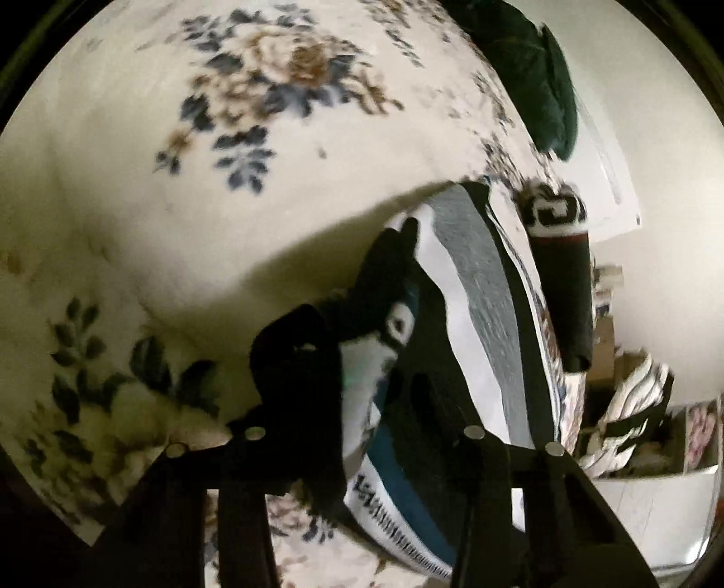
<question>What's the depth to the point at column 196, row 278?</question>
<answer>I'd say 0.114 meters.</answer>
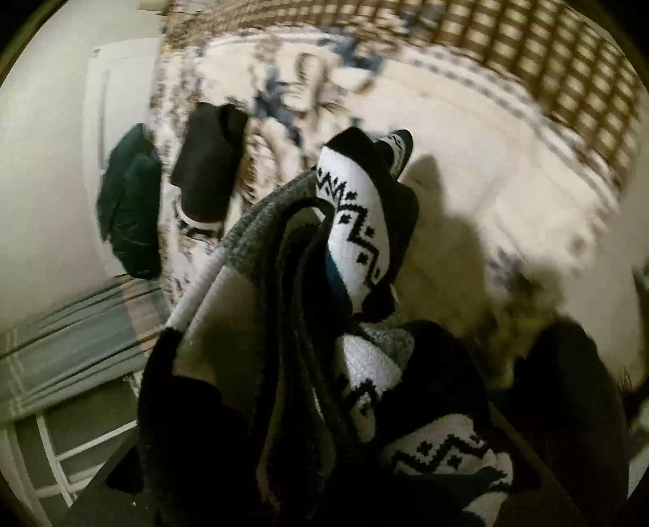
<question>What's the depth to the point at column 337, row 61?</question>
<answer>I'd say 0.262 meters.</answer>
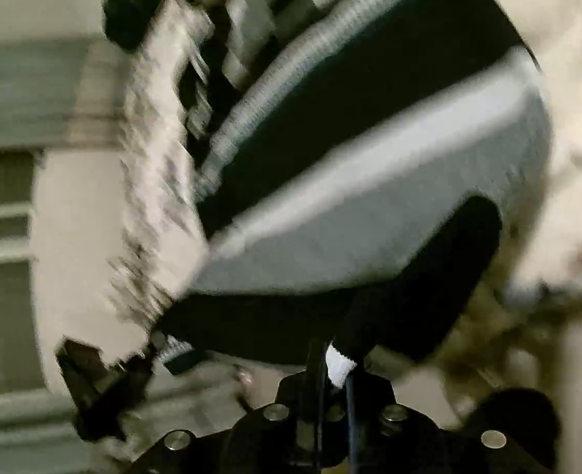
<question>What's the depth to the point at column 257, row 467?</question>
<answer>I'd say 0.058 meters.</answer>
